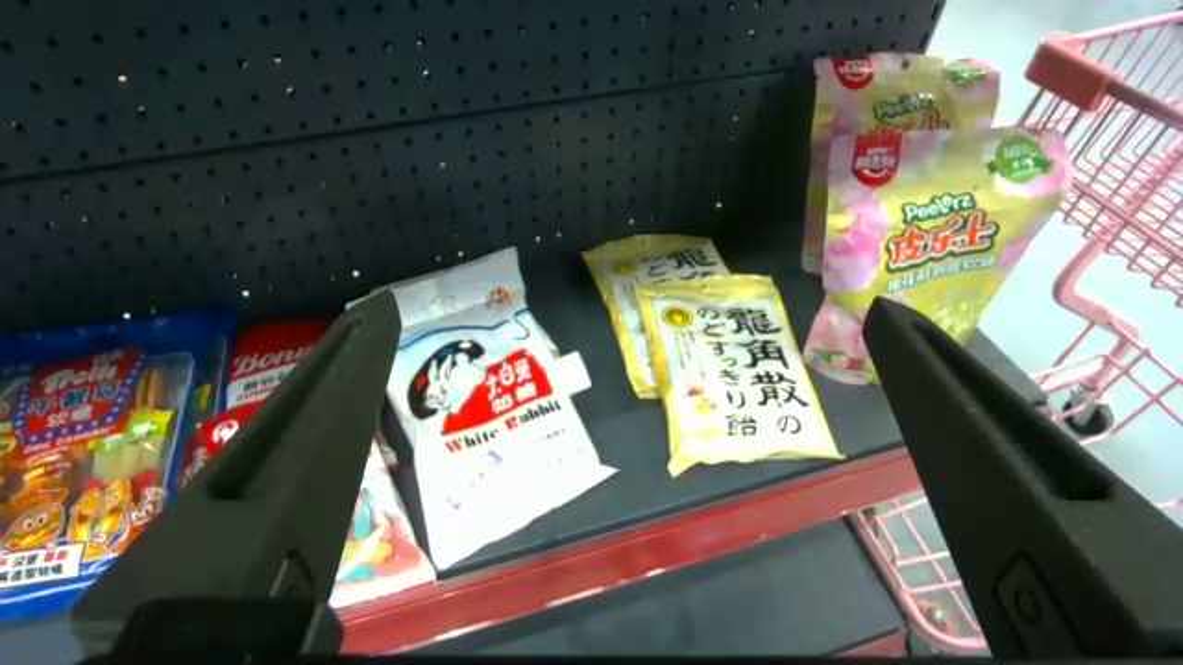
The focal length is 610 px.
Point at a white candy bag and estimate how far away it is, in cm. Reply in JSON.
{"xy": [507, 460], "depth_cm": 42.2}
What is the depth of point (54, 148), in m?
0.409
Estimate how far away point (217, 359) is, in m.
0.497
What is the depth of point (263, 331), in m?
0.535
